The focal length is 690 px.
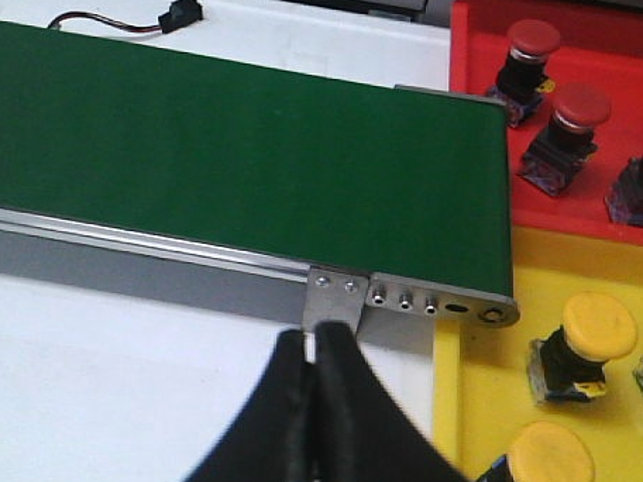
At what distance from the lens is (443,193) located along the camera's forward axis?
0.411 meters

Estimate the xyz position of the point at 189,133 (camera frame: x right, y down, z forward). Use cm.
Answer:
(-8.1, -6.6, 41.9)

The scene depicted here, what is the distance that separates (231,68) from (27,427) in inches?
9.76

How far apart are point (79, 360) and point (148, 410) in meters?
0.052

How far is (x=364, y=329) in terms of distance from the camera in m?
0.435

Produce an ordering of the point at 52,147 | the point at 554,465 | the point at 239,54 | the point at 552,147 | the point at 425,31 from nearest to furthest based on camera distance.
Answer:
the point at 554,465 → the point at 52,147 → the point at 552,147 → the point at 239,54 → the point at 425,31

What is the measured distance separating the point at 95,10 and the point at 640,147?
46.3cm

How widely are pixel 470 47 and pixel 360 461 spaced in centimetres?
57.0

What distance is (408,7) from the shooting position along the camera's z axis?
24.45 inches

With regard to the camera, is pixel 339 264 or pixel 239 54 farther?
pixel 239 54

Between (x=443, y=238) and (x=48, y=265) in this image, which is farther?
(x=48, y=265)

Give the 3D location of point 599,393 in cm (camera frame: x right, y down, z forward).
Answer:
(14.8, 8.1, 38.2)

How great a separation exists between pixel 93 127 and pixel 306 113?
0.431ft

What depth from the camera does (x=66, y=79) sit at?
0.435 m

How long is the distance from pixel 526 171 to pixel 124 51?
0.295m

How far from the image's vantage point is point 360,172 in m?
0.415

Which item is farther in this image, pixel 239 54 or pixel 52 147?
pixel 239 54

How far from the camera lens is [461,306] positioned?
1.251ft

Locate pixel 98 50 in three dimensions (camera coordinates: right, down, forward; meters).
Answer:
(-0.149, -0.127, 0.454)

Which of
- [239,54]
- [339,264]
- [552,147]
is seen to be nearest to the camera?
[339,264]

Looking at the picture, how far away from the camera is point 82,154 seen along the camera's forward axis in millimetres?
402

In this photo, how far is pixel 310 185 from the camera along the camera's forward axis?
1.331ft

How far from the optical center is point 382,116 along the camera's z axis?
0.443 metres
